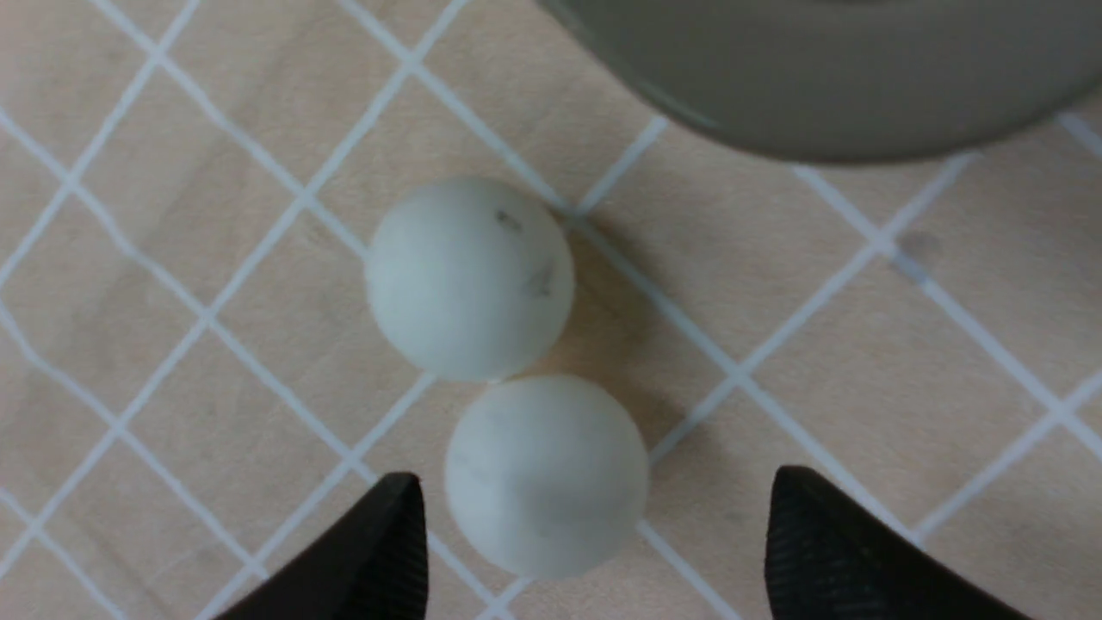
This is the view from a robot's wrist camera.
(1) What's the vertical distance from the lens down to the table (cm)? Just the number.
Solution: 15.8
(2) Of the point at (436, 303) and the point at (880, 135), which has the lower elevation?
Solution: point at (436, 303)
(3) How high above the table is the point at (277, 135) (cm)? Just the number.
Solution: 0.0
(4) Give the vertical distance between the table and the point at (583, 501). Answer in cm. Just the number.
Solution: 3.6
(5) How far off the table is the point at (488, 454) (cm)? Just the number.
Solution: 3.2
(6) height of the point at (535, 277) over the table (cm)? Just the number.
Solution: 3.2
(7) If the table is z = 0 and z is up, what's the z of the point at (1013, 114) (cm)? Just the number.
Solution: 8.9
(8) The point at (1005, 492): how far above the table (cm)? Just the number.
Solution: 0.0
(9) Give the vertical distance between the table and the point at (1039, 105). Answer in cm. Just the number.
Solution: 8.9
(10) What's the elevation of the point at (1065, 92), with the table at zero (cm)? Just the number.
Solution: 8.9
